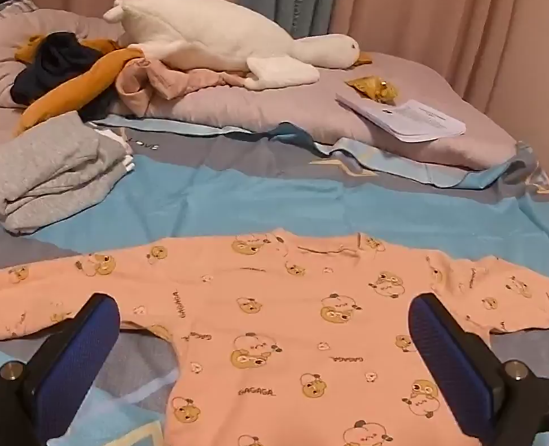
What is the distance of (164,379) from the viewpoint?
281 mm

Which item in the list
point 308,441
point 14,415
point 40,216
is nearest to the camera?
point 14,415

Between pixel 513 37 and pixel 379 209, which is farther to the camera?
pixel 513 37

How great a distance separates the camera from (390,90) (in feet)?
2.933

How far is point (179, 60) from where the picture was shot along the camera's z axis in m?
0.741

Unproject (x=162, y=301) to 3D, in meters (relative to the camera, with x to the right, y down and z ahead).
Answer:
(-0.116, 0.083, 0.344)

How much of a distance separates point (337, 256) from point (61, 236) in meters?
0.368

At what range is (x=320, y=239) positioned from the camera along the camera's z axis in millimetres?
474

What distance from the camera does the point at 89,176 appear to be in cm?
45.6

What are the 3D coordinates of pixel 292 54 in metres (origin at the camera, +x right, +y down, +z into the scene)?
(0.056, -0.501, 0.944)

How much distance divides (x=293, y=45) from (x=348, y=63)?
0.244 m

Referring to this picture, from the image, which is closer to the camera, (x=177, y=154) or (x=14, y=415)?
(x=14, y=415)

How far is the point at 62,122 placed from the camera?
0.484 meters

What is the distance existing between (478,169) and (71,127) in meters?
0.867

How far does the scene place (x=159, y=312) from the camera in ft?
1.092

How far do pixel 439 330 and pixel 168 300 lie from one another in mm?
306

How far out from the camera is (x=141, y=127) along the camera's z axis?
2.189 feet

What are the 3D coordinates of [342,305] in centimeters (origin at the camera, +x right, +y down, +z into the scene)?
(7.8, 9.5, 38.7)

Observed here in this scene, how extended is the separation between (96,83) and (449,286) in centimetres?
72.6

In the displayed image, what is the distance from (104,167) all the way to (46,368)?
0.471 m

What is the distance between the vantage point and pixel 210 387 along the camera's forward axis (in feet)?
0.917

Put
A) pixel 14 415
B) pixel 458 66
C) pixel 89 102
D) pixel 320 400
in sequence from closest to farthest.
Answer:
pixel 14 415 < pixel 320 400 < pixel 89 102 < pixel 458 66

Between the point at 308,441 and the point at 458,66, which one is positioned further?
the point at 458,66
